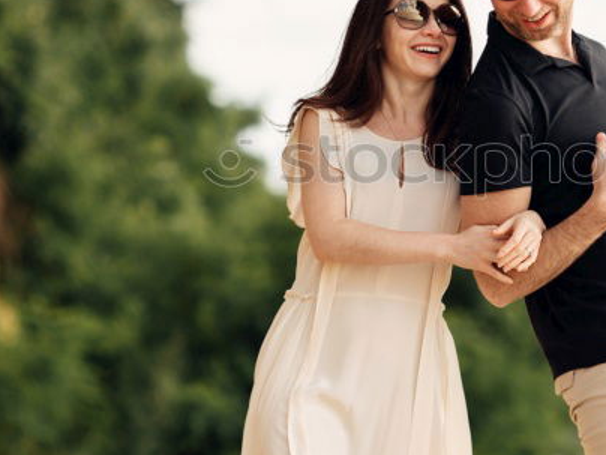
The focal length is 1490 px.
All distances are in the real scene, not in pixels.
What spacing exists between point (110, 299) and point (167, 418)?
6.73 ft

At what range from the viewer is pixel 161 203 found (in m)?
20.0

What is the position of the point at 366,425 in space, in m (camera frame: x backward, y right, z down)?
(-4.14, 0.18, 0.55)

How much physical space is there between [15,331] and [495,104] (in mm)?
14082

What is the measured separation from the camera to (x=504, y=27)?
4.07 m

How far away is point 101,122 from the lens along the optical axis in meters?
20.1

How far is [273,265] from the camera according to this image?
647 inches

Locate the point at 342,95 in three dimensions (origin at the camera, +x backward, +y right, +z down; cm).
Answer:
(-418, 11, -37)

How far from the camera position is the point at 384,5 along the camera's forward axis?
4.18 metres

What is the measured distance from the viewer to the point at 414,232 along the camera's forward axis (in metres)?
4.03

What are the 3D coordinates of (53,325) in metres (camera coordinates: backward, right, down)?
(-16.44, -2.67, 1.04)

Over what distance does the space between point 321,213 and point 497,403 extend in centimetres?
1189

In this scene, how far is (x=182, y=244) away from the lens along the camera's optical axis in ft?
55.2

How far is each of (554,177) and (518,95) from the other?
24cm

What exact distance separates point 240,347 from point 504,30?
1261cm

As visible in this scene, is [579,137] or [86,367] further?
[86,367]

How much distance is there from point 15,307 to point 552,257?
606 inches

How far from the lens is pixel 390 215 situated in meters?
4.16

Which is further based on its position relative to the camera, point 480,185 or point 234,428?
point 234,428

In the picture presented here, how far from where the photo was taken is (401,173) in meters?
4.17
